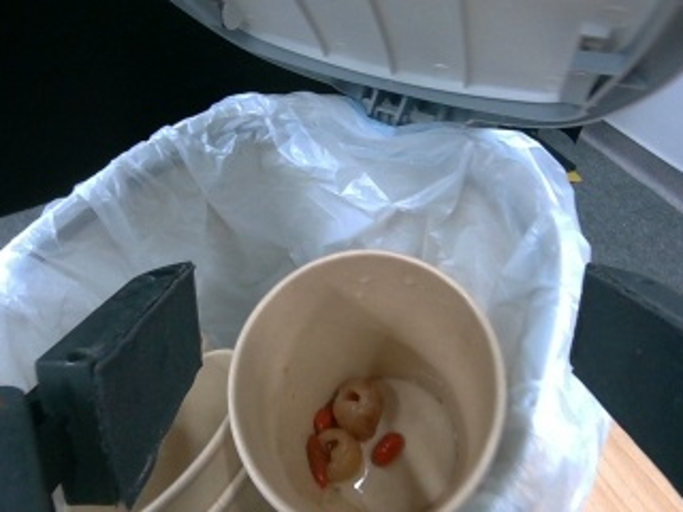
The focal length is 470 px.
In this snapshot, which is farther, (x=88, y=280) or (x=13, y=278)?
(x=88, y=280)

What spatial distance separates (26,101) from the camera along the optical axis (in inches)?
38.87

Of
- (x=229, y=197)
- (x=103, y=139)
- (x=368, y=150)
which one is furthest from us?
(x=103, y=139)

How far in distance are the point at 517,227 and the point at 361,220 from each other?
0.08 meters

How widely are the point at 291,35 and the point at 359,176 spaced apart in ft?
0.23

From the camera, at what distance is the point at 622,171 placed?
1.50 metres

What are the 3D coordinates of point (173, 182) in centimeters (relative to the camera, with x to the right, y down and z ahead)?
(-8.1, -3.5, 22.3)

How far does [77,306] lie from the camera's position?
0.630ft

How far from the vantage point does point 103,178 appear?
0.20 metres

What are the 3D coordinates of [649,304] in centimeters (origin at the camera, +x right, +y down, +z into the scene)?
(5.0, 0.8, 7.5)

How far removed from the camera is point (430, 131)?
0.677ft

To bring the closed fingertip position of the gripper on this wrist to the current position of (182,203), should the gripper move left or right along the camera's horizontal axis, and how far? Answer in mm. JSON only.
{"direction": "left", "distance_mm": 89}

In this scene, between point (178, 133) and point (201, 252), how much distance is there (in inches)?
2.54

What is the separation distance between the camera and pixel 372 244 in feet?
0.78

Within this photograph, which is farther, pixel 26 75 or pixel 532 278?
pixel 26 75

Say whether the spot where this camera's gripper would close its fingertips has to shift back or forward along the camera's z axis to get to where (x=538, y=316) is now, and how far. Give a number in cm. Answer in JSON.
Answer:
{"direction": "forward", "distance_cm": 4.0}

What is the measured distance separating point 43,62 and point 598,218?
4.781 ft

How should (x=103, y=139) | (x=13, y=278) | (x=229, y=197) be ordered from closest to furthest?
(x=13, y=278) → (x=229, y=197) → (x=103, y=139)

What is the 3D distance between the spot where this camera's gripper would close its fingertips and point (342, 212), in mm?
127

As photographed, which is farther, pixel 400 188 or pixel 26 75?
pixel 26 75

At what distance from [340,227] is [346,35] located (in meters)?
0.09

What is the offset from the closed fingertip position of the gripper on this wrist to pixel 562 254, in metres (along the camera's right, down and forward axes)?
(0.066, -0.007, 0.046)

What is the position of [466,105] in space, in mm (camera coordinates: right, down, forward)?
(52, -63, 193)

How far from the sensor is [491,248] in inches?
7.93

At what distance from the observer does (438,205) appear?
216mm

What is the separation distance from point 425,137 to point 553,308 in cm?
9.6

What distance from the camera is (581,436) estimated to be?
5.28 inches
